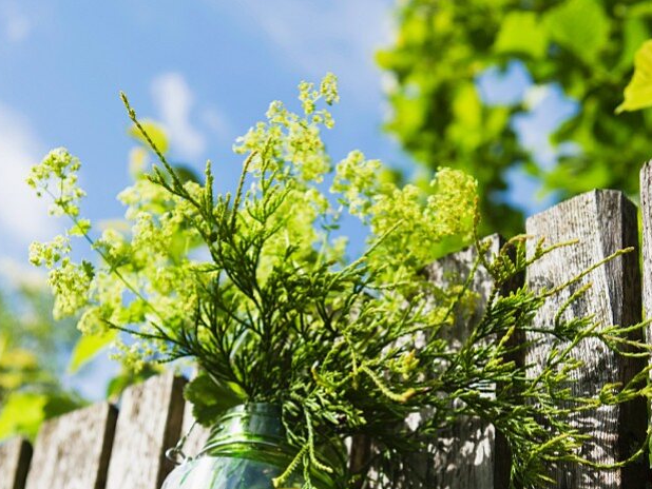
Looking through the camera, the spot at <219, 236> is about 28.7 inches away.
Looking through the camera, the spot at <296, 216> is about 31.1 inches away.
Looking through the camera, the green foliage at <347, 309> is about 29.6 inches away.
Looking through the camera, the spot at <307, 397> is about 28.8 inches away.
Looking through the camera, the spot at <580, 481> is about 27.4 inches away.
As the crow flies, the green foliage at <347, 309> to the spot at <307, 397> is 2.0 inches.
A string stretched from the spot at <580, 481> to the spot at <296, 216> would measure 8.0 inches.
